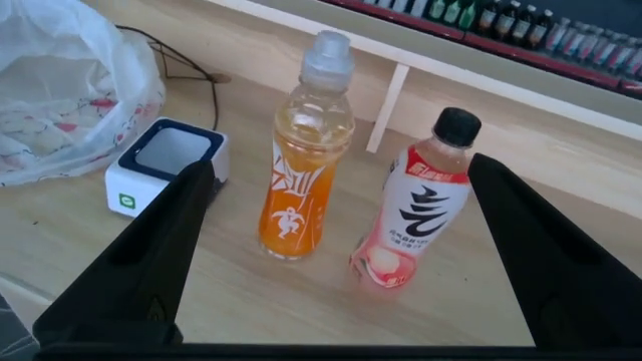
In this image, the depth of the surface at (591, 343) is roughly 6.9 cm.
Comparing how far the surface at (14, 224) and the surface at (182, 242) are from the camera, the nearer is the surface at (182, 242).
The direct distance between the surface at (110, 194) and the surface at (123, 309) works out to 33.3 cm.
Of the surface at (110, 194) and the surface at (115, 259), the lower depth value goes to the surface at (115, 259).
